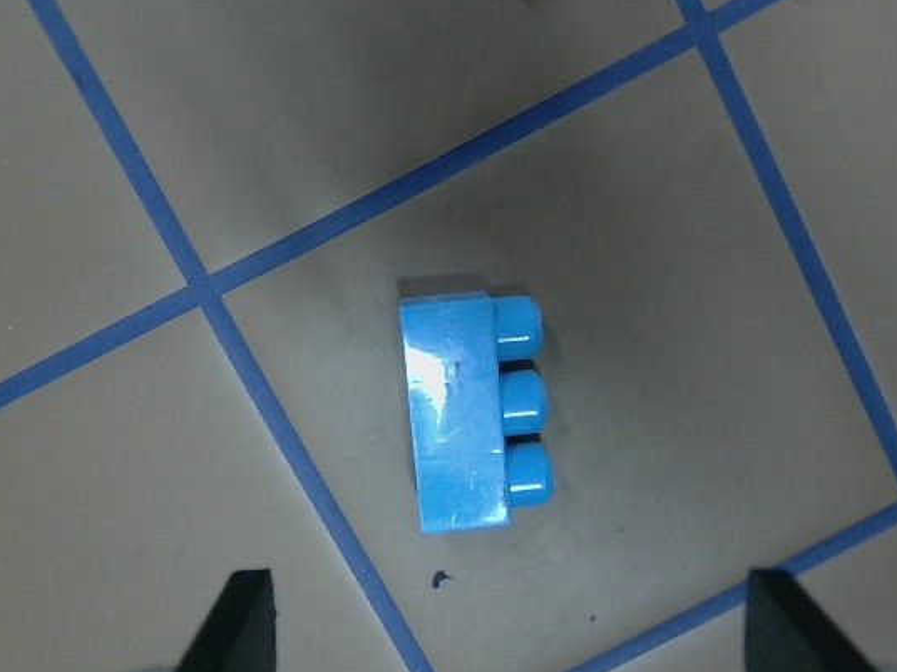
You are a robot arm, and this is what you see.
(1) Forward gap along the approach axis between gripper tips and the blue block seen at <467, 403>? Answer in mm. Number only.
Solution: 152
